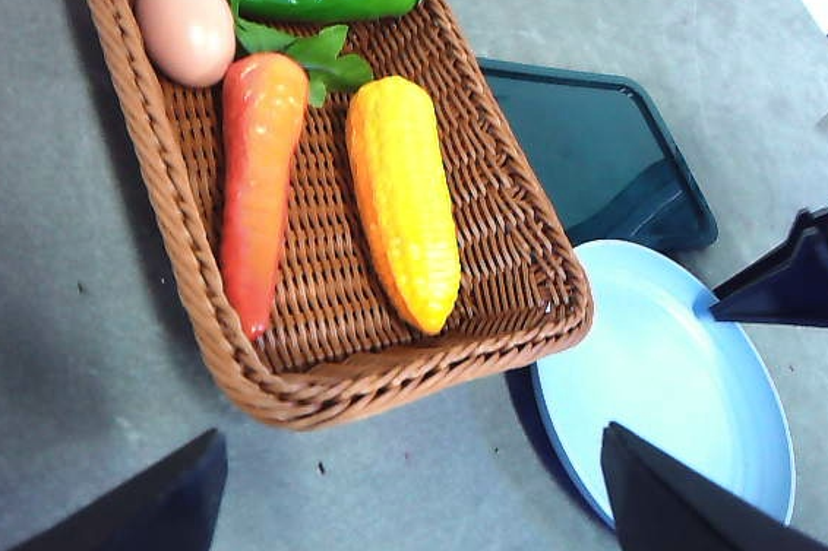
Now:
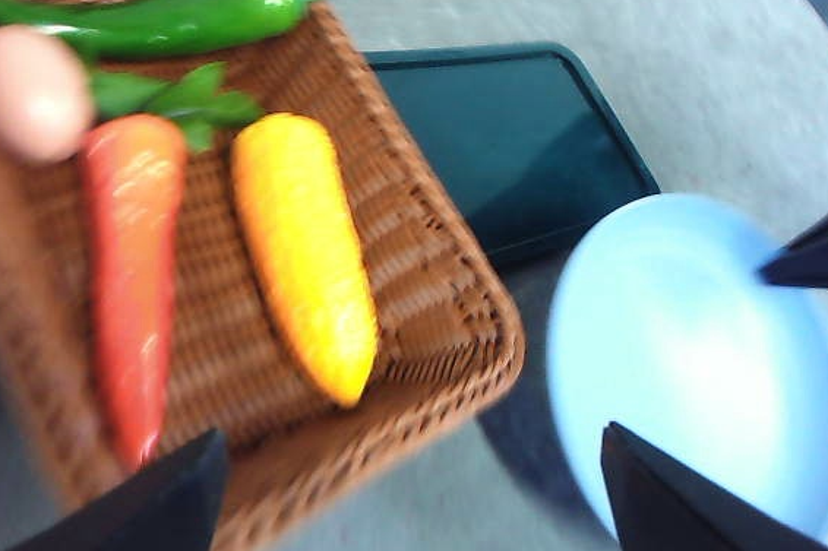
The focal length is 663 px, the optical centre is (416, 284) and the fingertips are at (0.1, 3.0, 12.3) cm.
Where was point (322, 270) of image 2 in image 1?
[419, 211]
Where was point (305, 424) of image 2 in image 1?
[388, 348]
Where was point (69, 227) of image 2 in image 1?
[206, 143]
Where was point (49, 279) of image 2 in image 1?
[190, 178]
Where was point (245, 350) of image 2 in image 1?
[342, 276]
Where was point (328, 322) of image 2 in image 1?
[421, 255]
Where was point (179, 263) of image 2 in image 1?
[294, 191]
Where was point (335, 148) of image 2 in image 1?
[438, 117]
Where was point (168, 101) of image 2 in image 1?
[299, 52]
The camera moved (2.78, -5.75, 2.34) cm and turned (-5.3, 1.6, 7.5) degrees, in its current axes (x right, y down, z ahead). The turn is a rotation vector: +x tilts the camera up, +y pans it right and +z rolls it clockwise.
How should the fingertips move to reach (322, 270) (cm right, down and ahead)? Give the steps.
In image 1: (419, 211)
Lens distortion: small
Corrected for the turn = (419, 211) rotated by (5.3, -1.6, -7.5) degrees = (387, 150)
Disparity in y = 150 − 270 = -120 px
Pixels from centre = 150 − 284 = -134 px
Depth = (focal length × move down − pixels from centre × move ahead) / disparity = (663 × (-5.75) − (-134) × 2.34) / (-120) = (-3812.25 − (-313.56)) / (-120) = -3498.69 / (-120) = 29.2 cm
Right of the camera = (x − centre x) × depth / focal length = (322 − 416) × 29.2 / 663 = -4.1 cm
Down from the camera = (y − centre y) × depth / focal length = (270 − 284) × 29.2 / 663 = -0.6 cm
From the fingertips = (right, down, depth) − fingertips = (-4.1, -0.6, 29.2) − (0.1, 3.0, 12.3) = (-4.2, -3.6, 16.9) cm
Between the fingers? no
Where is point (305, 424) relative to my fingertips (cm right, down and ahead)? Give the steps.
In image 1: (388, 348)
Lens distortion: small
Corrected for the turn = (388, 348) rotated by (5.3, -1.6, -7.5) degrees = (374, 291)
Disparity in y = 291 − 424 = -133 px
Pixels from centre = 291 − 284 = 7 px
Depth = (focal length × move down − pixels from centre × move ahead) / disparity = (663 × (-5.75) − 7 × 2.34) / (-133) = (-3812.25 − 16.38) / (-133) = -3828.63 / (-133) = 28.8 cm
Right of the camera = (x − centre x) × depth / focal length = (305 − 416) × 28.8 / 663 = -4.8 cm
Down from the camera = (y − centre y) × depth / focal length = (424 − 284) × 28.8 / 663 = 6.1 cm
From the fingertips = (right, down, depth) − fingertips = (-4.8, 6.1, 28.8) − (0.1, 3.0, 12.3) = (-4.9, 3.1, 16.5) cm
Between the fingers? no
